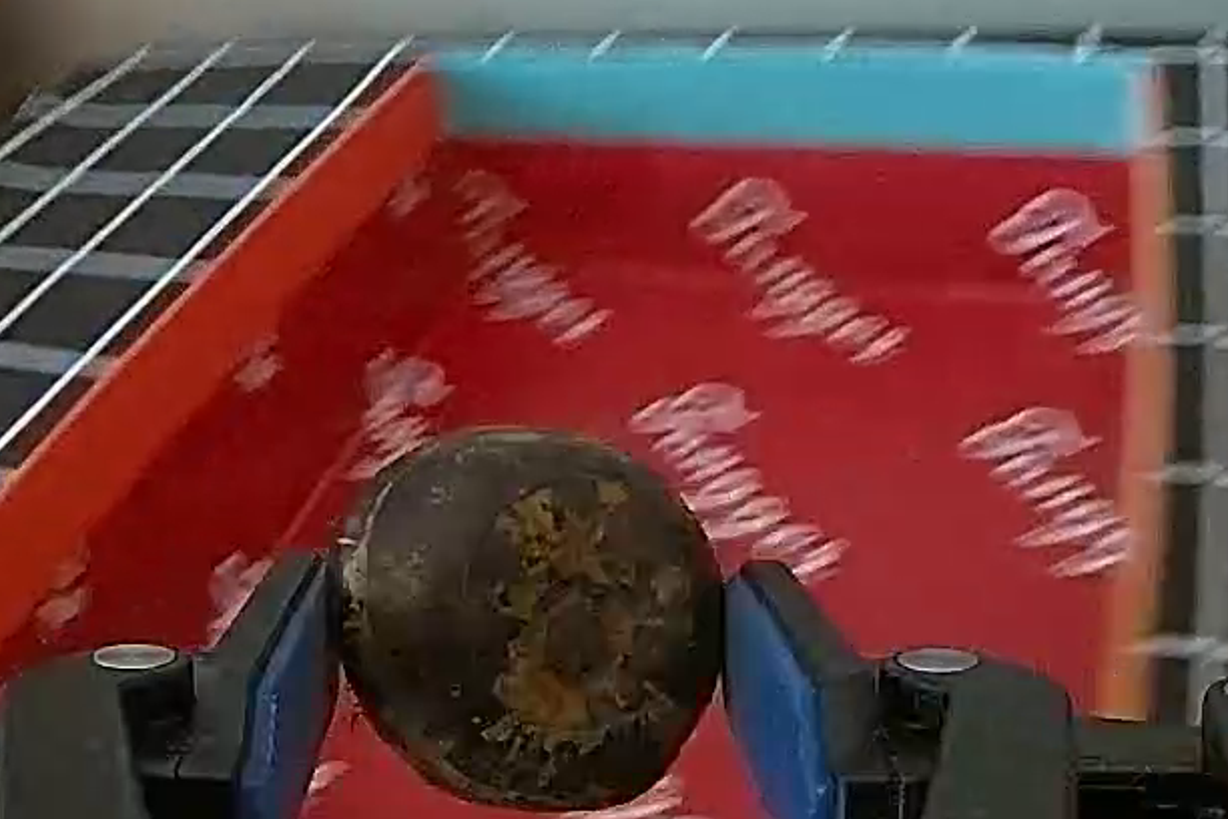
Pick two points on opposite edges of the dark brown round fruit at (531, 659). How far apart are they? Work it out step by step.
Real size ≈ 3.6 cm
Endpoints: (531, 432), (531, 807)
Size in pixels = 807 - 432 = 375 px
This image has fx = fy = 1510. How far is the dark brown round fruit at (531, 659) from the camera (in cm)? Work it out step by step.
Distance from the camera = focal length * real size / size in pixels = 1510 * 3.6 / 375 = 14.5 cm
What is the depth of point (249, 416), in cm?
28.7
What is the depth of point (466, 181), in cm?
36.3
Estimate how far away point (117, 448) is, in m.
0.250
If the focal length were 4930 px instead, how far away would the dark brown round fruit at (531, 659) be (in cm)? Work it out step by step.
Distance from the camera = focal length * real size / size in pixels = 4930 * 3.6 / 375 = 47.3 cm
